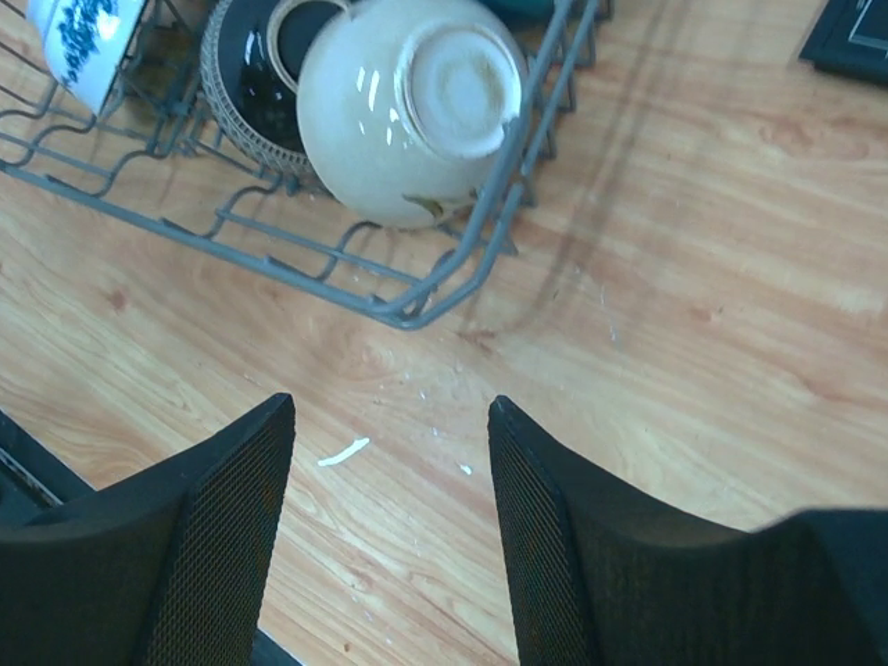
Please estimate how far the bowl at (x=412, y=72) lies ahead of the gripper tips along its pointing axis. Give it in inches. 6 inches in the pointing direction.
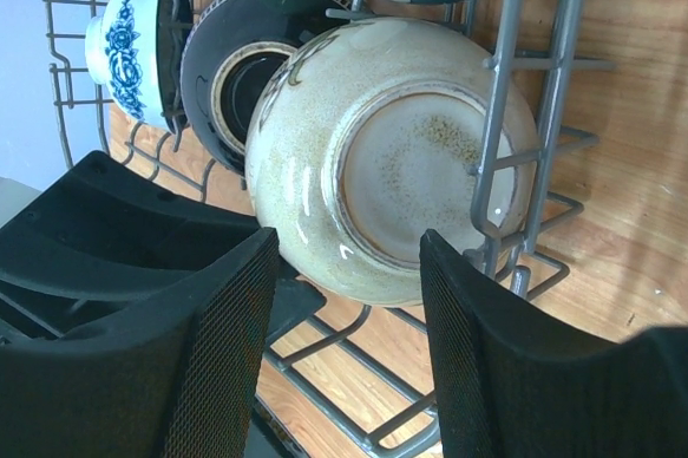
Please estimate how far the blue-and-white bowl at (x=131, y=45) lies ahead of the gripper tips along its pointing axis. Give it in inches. 7 inches in the pointing direction.
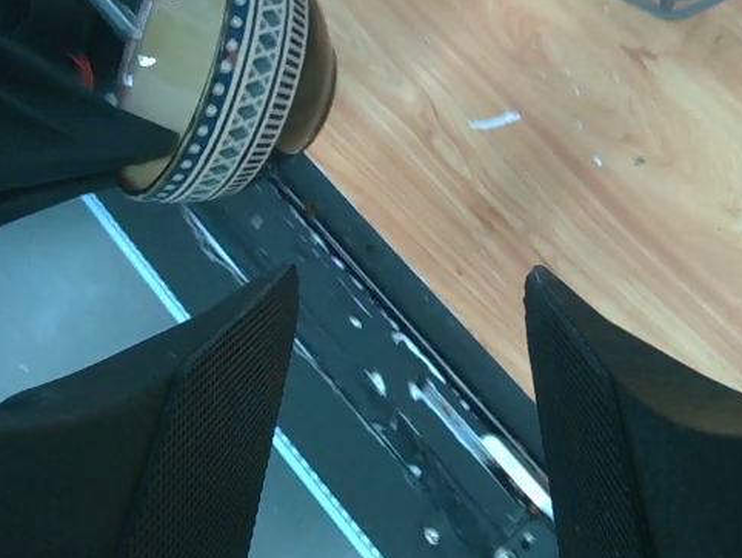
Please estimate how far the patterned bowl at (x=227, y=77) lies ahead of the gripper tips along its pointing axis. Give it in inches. 3 inches in the pointing direction.
